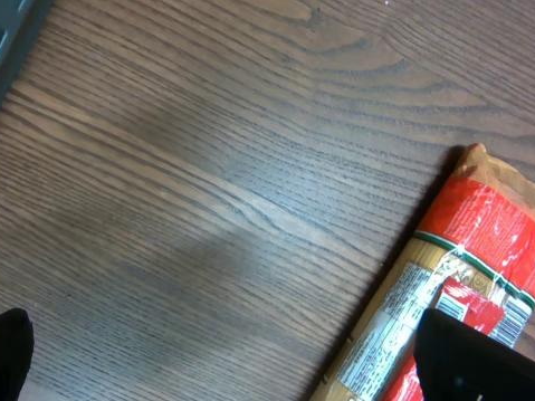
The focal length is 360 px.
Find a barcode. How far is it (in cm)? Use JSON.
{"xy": [456, 306], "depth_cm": 19.6}
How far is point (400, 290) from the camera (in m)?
0.208
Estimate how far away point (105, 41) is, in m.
0.218
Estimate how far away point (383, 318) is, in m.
0.207
